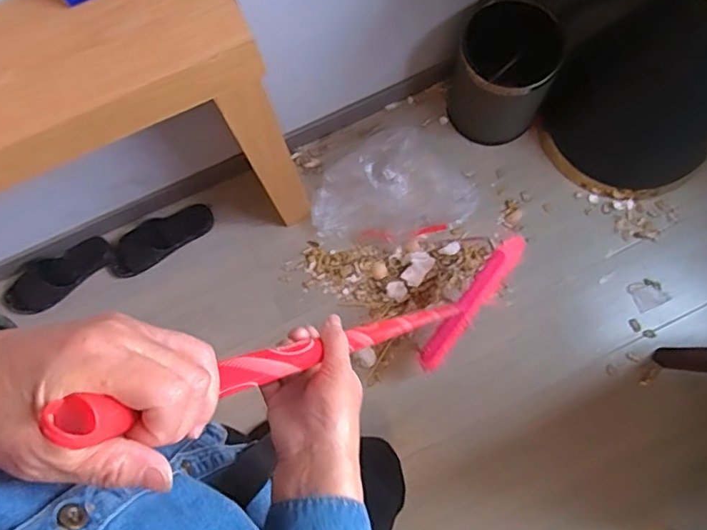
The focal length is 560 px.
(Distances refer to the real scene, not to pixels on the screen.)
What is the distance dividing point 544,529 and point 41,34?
1217 mm

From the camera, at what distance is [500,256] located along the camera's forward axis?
105.9cm

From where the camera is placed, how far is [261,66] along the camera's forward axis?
76.0 cm

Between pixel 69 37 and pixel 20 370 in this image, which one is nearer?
pixel 20 370

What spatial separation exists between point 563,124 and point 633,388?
59.5cm

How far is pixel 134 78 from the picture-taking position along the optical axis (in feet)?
2.362

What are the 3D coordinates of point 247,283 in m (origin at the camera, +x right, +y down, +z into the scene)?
(-0.250, 0.046, 1.329)

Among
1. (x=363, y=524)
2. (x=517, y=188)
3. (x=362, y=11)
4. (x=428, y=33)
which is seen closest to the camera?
(x=363, y=524)

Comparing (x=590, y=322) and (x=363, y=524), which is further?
(x=590, y=322)

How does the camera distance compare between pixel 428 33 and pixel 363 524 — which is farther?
pixel 428 33

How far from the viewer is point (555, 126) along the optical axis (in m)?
1.254

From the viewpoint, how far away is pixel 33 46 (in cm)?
72.4

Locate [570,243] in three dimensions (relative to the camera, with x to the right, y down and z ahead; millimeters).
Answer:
(487, -47, 1226)

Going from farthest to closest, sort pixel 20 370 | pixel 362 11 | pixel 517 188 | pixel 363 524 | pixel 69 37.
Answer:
pixel 517 188 > pixel 362 11 > pixel 69 37 > pixel 363 524 > pixel 20 370

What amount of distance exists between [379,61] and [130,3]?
1.891 feet

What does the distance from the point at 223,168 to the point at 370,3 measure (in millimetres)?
524

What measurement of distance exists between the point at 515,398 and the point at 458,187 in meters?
0.477

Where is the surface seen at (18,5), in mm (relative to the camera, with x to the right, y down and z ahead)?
(-429, -333, 735)

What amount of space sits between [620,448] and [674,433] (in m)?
0.107

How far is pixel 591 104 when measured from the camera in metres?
1.202

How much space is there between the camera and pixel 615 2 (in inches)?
47.49

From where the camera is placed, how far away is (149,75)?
0.715 meters

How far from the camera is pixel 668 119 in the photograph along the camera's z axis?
113.7 centimetres
